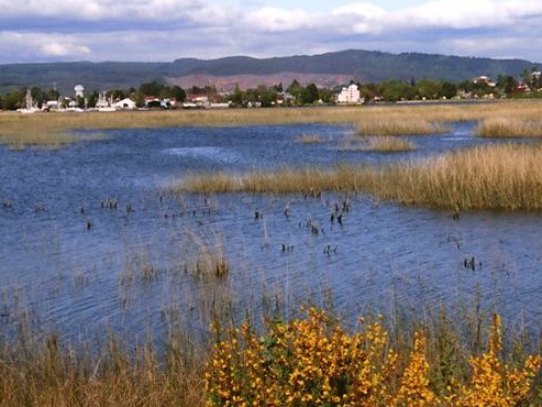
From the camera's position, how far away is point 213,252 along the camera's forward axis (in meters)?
16.0

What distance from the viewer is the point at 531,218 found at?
2130cm

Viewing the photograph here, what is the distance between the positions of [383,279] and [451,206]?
8990 mm

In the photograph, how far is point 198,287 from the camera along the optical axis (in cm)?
1390

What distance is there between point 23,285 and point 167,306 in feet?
10.8

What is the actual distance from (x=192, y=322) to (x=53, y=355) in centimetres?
295

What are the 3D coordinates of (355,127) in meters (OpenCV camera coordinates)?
(6.16, -5.59, 62.24)

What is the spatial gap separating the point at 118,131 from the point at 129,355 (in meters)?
65.4

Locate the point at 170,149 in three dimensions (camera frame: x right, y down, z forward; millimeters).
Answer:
(-6010, -3267, 50533)

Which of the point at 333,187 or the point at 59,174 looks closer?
the point at 333,187

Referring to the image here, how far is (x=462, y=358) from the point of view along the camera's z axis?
8.94 metres

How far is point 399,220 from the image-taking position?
21.4 m

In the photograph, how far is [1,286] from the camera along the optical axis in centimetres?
1446

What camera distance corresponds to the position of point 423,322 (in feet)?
34.7

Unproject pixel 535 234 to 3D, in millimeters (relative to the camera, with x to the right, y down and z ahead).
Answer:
(5831, 683, 19157)

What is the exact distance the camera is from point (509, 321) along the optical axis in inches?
456

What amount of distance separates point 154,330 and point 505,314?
4.88 m

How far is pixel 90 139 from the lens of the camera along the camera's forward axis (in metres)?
61.1

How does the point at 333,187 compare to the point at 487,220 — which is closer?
the point at 487,220

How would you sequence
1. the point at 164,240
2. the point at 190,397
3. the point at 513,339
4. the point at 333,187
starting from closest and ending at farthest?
the point at 190,397 → the point at 513,339 → the point at 164,240 → the point at 333,187

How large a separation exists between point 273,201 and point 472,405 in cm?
2103

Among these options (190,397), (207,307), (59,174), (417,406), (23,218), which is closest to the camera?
(417,406)

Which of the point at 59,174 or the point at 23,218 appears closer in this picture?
the point at 23,218
